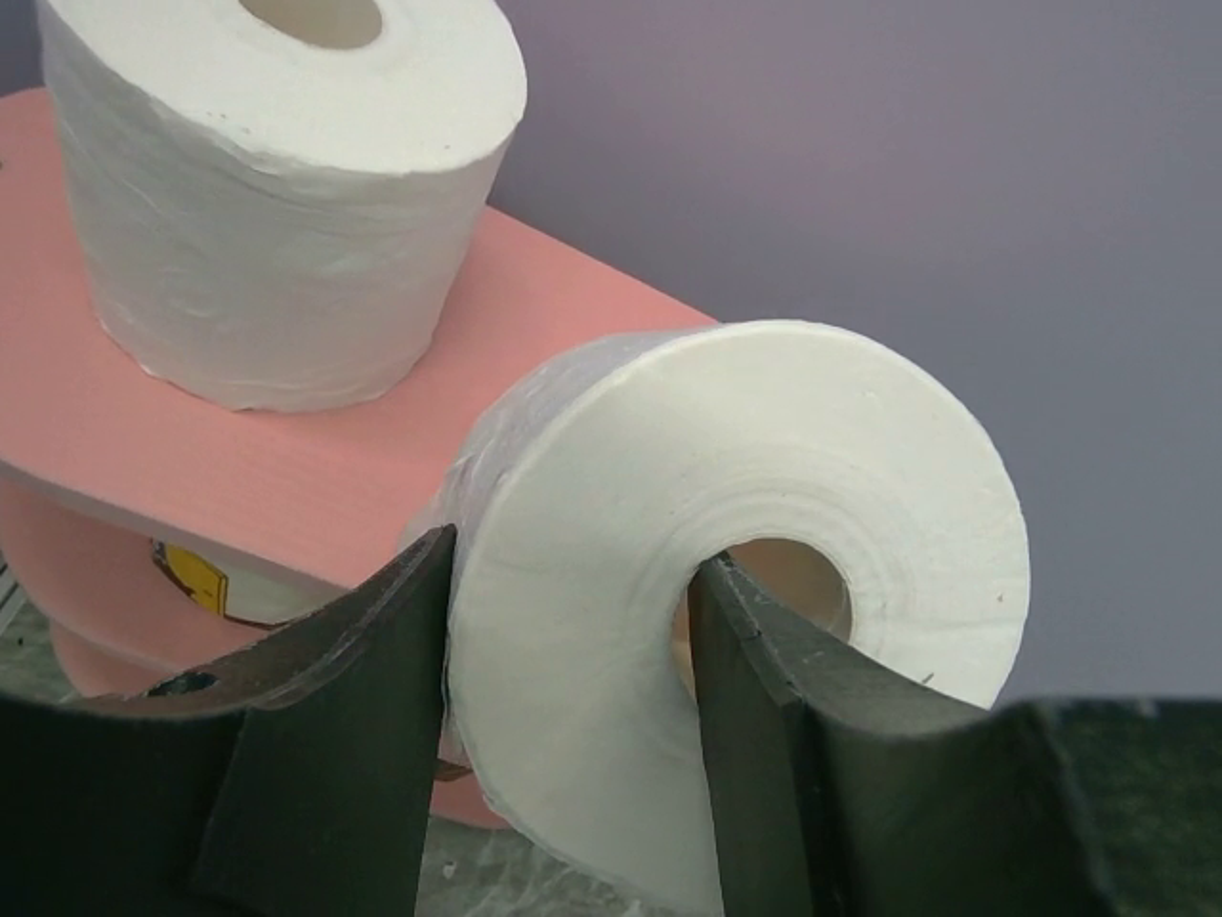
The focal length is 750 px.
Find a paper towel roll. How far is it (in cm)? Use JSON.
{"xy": [281, 163], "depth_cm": 15.5}
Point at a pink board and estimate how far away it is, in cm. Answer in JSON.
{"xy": [312, 495], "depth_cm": 22.4}
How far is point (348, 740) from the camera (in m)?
0.079
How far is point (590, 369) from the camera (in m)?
0.134
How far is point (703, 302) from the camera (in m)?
0.435
